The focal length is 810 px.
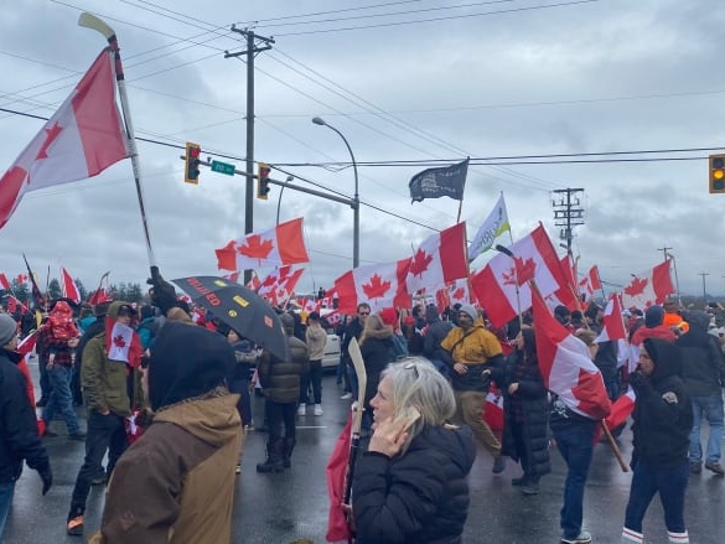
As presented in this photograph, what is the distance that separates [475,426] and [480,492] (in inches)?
40.8

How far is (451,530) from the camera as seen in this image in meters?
3.06

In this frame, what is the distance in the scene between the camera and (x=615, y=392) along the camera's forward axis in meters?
11.8

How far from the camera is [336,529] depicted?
344 centimetres

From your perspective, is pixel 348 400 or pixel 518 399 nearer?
pixel 518 399

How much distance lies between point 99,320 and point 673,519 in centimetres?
521

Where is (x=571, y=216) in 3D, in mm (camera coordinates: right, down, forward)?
(16614, -4425, 64844)

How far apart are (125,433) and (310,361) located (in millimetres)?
6607

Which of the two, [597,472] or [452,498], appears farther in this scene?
[597,472]

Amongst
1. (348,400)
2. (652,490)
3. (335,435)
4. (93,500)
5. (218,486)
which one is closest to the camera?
(218,486)

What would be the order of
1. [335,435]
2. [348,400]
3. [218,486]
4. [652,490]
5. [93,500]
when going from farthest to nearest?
[348,400] > [335,435] > [93,500] > [652,490] > [218,486]

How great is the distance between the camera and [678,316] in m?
13.0

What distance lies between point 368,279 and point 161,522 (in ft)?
36.7

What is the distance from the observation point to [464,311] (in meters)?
9.06

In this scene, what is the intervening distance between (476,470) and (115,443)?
164 inches

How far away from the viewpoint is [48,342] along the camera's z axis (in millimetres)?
11114

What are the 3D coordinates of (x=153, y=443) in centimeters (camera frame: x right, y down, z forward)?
(-67, 55, 257)

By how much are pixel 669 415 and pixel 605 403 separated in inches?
27.2

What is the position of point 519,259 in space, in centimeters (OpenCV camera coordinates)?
(209, -16, 1084)

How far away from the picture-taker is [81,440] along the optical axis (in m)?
10.5

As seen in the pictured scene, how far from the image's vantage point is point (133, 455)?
99.2 inches

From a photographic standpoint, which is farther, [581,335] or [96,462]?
[581,335]

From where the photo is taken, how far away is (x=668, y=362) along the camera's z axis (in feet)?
18.9
